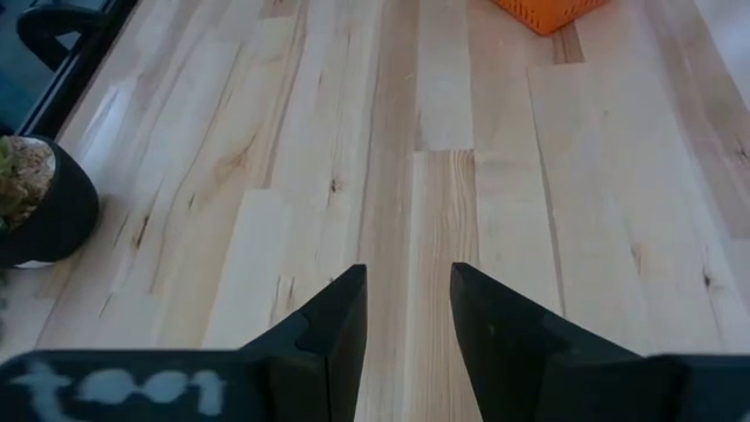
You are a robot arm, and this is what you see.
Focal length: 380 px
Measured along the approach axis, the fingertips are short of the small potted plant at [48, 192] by 0.150m.
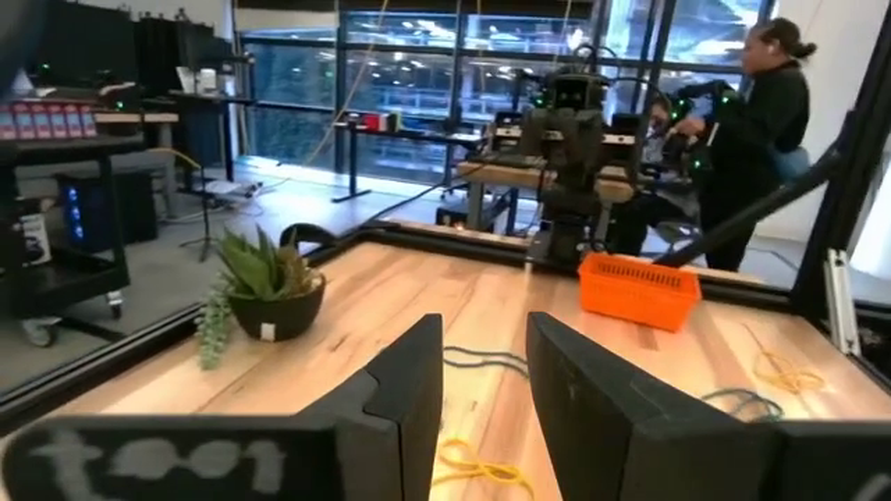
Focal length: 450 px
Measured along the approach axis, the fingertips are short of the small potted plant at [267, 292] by 0.305m.
